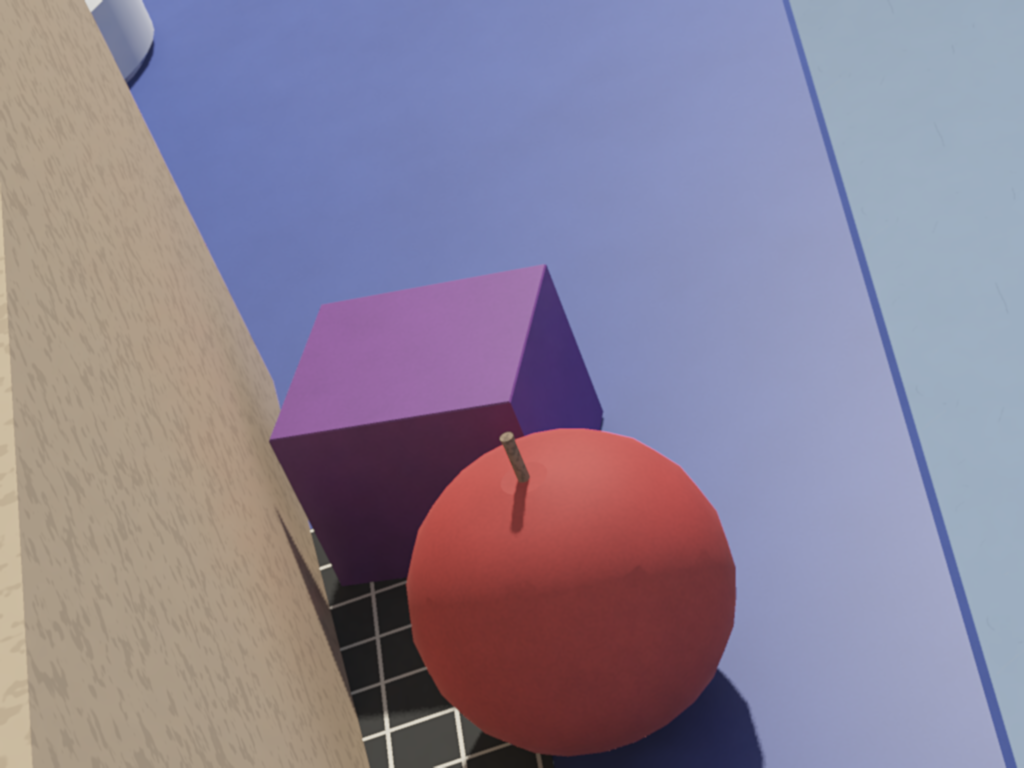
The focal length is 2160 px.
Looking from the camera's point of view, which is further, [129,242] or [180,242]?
[180,242]

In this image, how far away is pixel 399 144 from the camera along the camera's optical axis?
0.650 meters

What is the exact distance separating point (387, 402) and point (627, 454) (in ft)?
0.245

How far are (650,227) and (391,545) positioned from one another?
5.25 inches

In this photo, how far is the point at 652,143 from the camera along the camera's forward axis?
1.974ft

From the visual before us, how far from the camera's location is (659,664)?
0.392 m

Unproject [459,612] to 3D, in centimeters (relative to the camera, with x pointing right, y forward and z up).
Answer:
(-1.0, 39.4, -4.2)

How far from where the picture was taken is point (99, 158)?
0.419 metres

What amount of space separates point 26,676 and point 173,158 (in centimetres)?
49.3

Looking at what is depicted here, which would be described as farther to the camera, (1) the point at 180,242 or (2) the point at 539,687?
(1) the point at 180,242

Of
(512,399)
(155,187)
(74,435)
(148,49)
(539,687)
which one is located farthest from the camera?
(148,49)

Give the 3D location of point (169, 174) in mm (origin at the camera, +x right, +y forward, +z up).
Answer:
(-84, 529, 51)

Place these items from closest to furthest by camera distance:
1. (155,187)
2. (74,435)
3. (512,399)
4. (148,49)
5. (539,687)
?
(74,435)
(539,687)
(512,399)
(155,187)
(148,49)

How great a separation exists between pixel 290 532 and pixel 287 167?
0.215 metres

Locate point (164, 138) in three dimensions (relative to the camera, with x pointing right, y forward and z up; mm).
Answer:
(-114, 707, 80)

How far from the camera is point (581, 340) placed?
1.761 feet

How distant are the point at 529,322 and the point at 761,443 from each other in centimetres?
6.0

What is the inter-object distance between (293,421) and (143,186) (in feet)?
0.198

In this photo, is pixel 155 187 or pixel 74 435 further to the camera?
pixel 155 187

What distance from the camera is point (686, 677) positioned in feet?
1.306

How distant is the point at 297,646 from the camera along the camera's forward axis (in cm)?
41.0

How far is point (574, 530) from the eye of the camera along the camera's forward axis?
39.0cm

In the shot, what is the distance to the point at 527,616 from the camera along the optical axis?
387 millimetres
